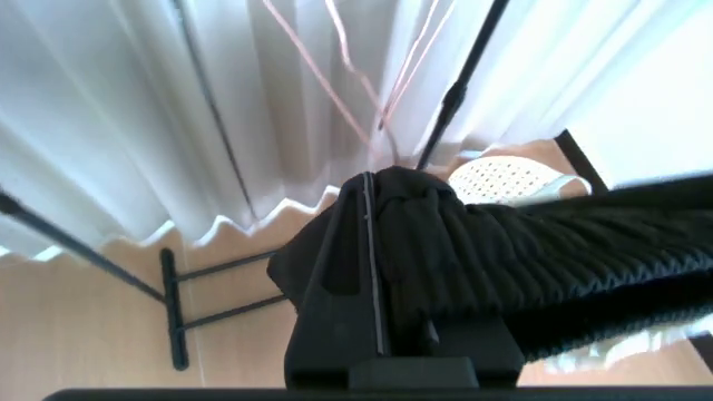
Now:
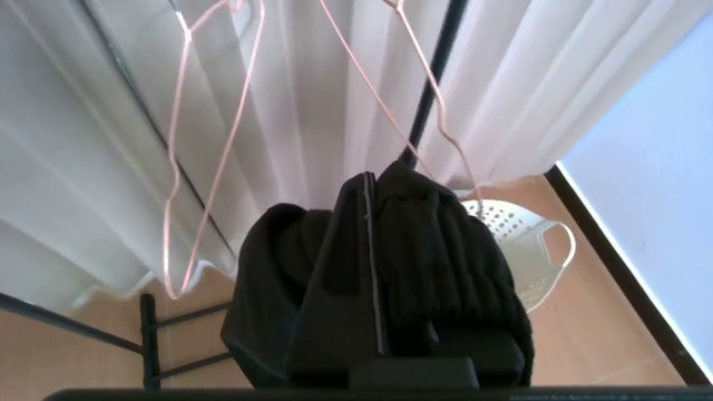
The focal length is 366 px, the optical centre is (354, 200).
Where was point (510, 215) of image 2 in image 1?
[527, 172]
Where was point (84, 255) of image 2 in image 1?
[108, 205]
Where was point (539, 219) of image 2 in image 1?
[556, 176]
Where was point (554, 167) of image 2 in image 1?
[564, 131]
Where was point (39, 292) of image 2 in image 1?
hidden
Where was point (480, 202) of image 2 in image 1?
[498, 159]
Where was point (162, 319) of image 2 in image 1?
[183, 272]
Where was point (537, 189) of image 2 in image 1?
[546, 151]
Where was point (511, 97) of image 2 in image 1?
[538, 51]
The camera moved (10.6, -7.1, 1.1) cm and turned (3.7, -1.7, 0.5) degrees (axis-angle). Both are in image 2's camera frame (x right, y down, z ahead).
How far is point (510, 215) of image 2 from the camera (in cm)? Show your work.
Match in image 1: (527, 172)
Lens distortion: small
Without the rotation = (527, 172) rotated by (-3.7, 1.7, -0.5) degrees = (540, 194)
Parallax in x = 540 - 510 = 30 px
Pixels from centre = 540 - 354 = 186 px
Depth = (focal length * move right - pixels from centre * move ahead) / parallax = (366 * 10.6 - 186 * 1.1) / 30 = (3879.6 - 204.6) / 30 = 3675 / 30 = 122.5 cm
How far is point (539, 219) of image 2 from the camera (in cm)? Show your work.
Match in image 1: (556, 176)
Lens distortion: small
Without the rotation = (556, 176) rotated by (-3.7, 1.7, -0.5) degrees = (570, 198)
Parallax in x = 570 - 539 = 31 px
Pixels from centre = 570 - 354 = 216 px
Depth = (focal length * move right - pixels from centre * move ahead) / parallax = (366 * 10.6 - 216 * 1.1) / 31 = (3879.6 - 237.6) / 31 = 3642 / 31 = 117.5 cm
